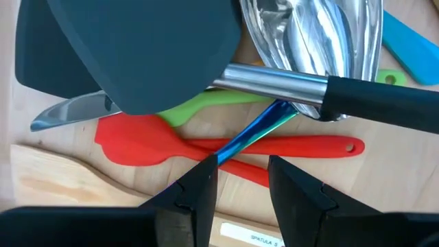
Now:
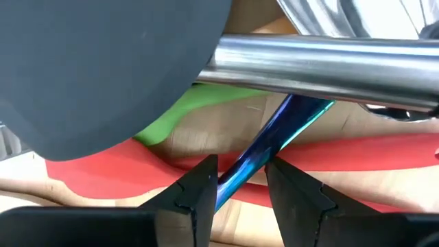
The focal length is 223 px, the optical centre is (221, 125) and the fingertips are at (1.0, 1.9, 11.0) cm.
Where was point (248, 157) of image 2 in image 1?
[236, 143]
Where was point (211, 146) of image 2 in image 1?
[212, 133]
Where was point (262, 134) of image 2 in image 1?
[248, 128]
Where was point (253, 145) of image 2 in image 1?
[241, 135]
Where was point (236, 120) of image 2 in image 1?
[230, 118]
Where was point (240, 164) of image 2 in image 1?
[230, 146]
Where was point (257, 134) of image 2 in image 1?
[244, 128]
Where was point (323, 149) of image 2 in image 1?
[284, 141]
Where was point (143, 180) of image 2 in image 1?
[163, 150]
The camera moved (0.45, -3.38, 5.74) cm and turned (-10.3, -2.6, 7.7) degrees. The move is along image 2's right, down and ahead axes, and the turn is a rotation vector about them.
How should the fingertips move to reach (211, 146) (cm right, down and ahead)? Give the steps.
Same point in image 1: (212, 133)
Lens distortion: small
Corrected for the turn = (212, 133) rotated by (10.3, 2.6, -7.7) degrees = (221, 93)
Shift in y = 93 − 146 = -53 px
Pixels from centre = 93 − 125 = -32 px
Depth = (focal length × move down − pixels from centre × move ahead) / shift = (223 × (-3.38) − (-32) × 5.74) / (-53) = (-753.74 − (-183.68)) / (-53) = -570.06 / (-53) = 10.8 cm
Right of the camera = (x − centre x) × depth / focal length = (211 − 221) × 10.8 / 223 = -0.5 cm
Down from the camera = (y − centre y) × depth / focal length = (146 − 125) × 10.8 / 223 = 1.0 cm
Offset = (right, down, depth) − fingertips = (-0.5, 1.0, 10.8) − (1.0, 1.9, 11.0) = (-1.5, -0.9, -0.2) cm
If I closed now, would that point be between the fingertips? yes
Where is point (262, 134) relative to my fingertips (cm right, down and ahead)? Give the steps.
Same point in image 1: (248, 128)
Lens distortion: small
Corrected for the turn = (248, 128) rotated by (10.3, 2.6, -7.7) degrees = (256, 83)
Shift in y = 83 − 134 = -51 px
Pixels from centre = 83 − 125 = -42 px
Depth = (focal length × move down − pixels from centre × move ahead) / shift = (223 × (-3.38) − (-42) × 5.74) / (-51) = (-753.74 − (-241.08)) / (-51) = -512.66 / (-51) = 10.1 cm
Right of the camera = (x − centre x) × depth / focal length = (262 − 221) × 10.1 / 223 = 1.9 cm
Down from the camera = (y − centre y) × depth / focal length = (134 − 125) × 10.1 / 223 = 0.4 cm
Offset = (right, down, depth) − fingertips = (1.9, 0.4, 10.1) − (1.0, 1.9, 11.0) = (0.9, -1.5, -0.9) cm
If I closed now, would that point be between the fingertips? maybe
